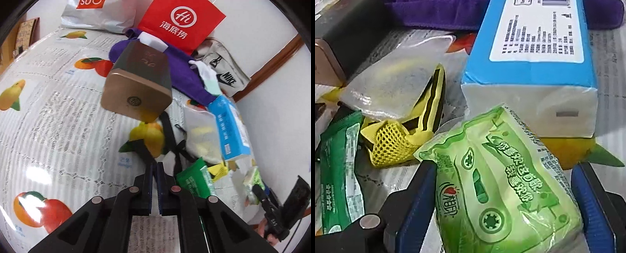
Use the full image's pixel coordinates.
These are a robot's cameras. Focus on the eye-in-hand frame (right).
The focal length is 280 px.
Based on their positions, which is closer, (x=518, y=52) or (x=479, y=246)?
(x=479, y=246)

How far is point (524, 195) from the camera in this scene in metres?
0.102

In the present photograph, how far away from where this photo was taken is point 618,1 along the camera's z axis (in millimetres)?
270

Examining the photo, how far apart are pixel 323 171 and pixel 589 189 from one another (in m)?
0.209

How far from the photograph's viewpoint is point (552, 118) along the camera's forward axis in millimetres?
190

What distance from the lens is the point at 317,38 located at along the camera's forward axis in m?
0.277

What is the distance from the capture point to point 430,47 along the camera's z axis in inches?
10.51

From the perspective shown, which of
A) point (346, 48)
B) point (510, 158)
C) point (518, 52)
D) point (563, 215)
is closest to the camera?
point (563, 215)

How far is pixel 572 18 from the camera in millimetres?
203

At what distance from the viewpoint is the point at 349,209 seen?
0.187 metres

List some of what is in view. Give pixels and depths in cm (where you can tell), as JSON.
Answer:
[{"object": "clear bag", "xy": [393, 75]}, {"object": "dark green packet", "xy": [341, 173], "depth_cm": 20.7}, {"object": "yellow mesh pouch", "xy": [396, 140]}, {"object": "blue tissue pack", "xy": [537, 38], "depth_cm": 19.4}, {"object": "green tissue pack", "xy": [507, 198], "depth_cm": 10.4}, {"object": "dark box", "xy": [338, 38], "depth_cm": 28.8}]

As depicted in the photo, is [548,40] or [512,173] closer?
[512,173]

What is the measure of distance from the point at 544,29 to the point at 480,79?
6.7 cm

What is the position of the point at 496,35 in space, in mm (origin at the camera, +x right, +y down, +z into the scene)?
(19, -68, 206)

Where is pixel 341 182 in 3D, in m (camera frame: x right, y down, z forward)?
(-0.100, 0.045, 0.201)

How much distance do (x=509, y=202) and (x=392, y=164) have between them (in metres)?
0.135

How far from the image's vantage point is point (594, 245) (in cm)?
8.0

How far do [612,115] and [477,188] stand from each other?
150 mm
